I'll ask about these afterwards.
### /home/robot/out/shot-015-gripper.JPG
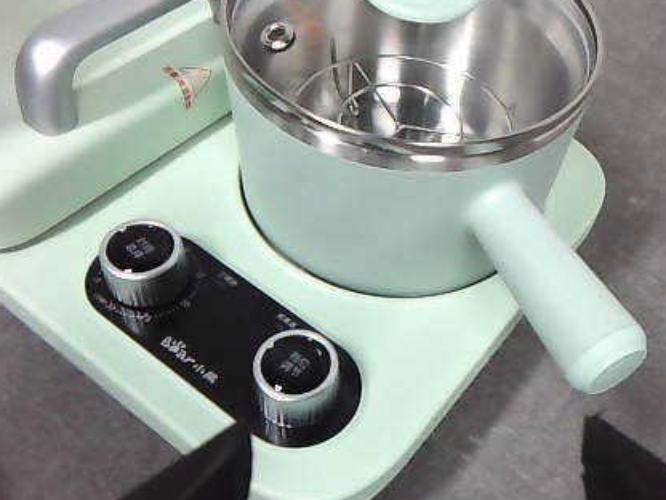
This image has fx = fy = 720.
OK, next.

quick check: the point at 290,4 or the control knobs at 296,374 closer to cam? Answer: The control knobs at 296,374.
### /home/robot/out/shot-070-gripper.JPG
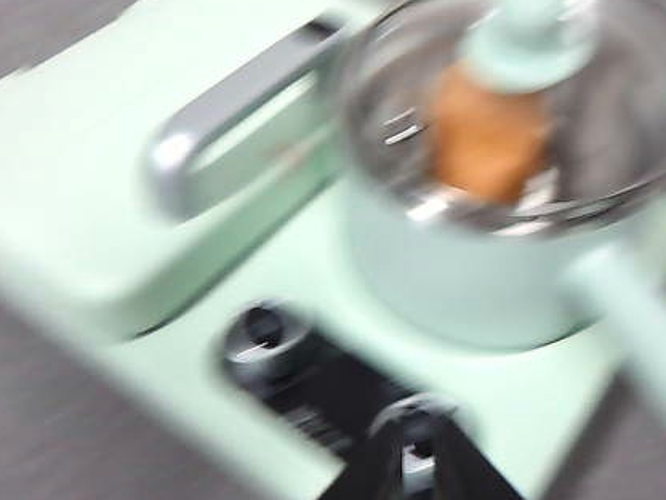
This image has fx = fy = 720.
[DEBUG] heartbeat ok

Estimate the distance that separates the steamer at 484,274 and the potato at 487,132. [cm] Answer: 6.4 cm.
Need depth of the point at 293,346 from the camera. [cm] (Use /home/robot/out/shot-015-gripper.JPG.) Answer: 28.6 cm.
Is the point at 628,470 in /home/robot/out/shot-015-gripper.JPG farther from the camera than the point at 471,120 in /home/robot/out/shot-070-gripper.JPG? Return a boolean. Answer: False
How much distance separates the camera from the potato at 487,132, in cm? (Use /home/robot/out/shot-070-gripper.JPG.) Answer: 31.0 cm.
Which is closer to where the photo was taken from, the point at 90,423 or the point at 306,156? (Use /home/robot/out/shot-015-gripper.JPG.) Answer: The point at 306,156.
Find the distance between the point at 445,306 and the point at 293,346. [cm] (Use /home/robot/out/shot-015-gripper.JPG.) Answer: 7.7 cm.
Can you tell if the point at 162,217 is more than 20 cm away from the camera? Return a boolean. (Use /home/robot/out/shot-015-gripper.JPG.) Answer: True
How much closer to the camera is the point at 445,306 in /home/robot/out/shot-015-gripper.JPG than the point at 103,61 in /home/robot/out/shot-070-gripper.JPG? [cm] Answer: 11.2 cm.
